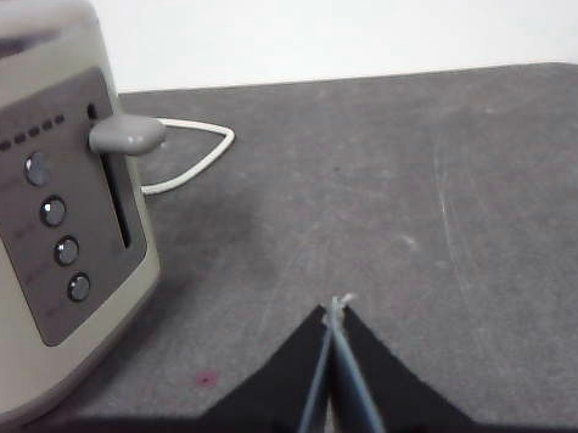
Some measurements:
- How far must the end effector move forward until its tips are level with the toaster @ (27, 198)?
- 3.8 inches
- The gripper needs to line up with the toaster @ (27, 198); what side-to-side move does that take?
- left 5.0 inches
